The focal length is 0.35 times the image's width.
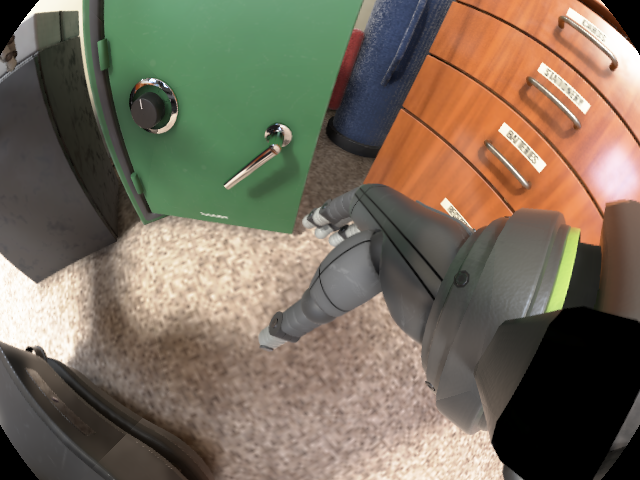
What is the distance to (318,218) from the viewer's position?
0.159m

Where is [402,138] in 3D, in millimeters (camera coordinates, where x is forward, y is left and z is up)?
(388, -163, 201)

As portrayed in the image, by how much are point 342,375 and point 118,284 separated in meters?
0.522

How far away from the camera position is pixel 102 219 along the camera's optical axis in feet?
1.063

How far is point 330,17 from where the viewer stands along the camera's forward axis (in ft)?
0.518

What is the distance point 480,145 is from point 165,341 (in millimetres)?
656

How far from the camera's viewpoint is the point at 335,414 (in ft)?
1.090

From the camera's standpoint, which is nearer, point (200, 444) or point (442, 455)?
point (200, 444)

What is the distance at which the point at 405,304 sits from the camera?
60 millimetres

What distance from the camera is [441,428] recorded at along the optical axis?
33.4cm

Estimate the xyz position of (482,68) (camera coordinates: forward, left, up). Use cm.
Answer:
(20.2, -24.8, 26.2)

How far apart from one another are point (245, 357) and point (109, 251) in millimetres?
424

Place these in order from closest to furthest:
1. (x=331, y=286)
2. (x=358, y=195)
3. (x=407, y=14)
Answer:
(x=331, y=286), (x=358, y=195), (x=407, y=14)

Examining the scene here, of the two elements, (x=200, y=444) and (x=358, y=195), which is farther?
(x=200, y=444)

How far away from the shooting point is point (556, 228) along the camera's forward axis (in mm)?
27

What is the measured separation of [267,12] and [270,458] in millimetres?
654

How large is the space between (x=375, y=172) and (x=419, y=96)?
0.666ft

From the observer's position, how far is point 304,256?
0.514 metres

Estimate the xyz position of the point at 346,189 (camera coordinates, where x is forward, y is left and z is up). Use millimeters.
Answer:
(685, -83, 159)

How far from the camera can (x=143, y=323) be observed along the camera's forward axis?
12.88 inches

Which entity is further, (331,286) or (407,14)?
(407,14)

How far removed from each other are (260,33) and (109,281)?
0.554 meters

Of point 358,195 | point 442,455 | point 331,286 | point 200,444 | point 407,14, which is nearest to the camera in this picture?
point 331,286
